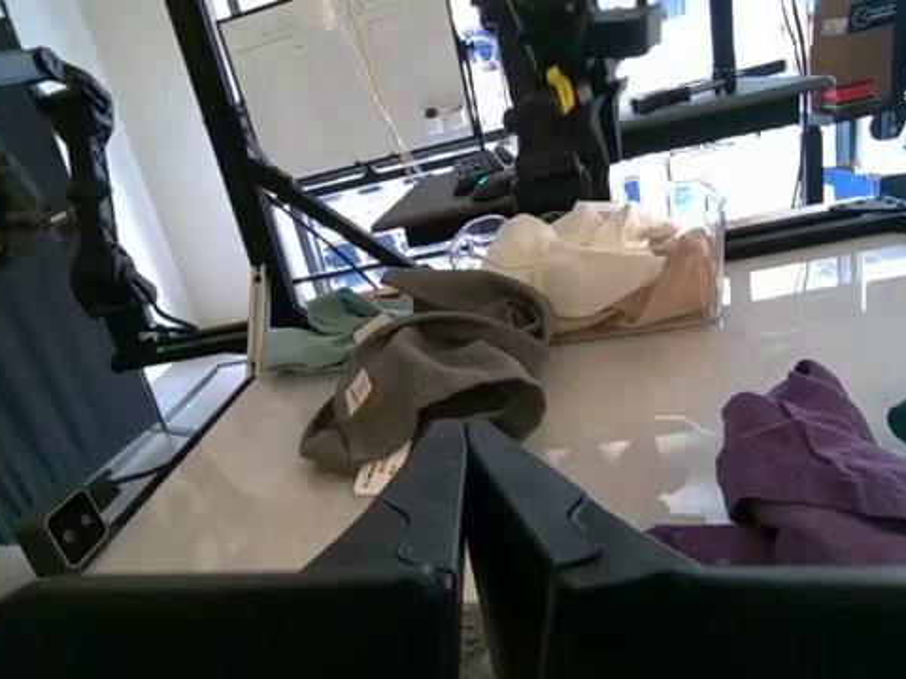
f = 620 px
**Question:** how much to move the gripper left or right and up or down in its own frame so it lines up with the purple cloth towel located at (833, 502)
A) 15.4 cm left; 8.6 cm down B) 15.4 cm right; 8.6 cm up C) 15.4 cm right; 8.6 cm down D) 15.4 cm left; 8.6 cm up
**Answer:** C

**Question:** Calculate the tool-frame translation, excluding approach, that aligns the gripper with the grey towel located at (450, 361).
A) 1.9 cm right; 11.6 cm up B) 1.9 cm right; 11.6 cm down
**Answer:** B

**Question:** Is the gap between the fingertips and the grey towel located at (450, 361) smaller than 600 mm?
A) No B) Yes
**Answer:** B

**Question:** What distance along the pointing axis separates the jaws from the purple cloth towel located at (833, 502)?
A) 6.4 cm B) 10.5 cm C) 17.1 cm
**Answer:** B

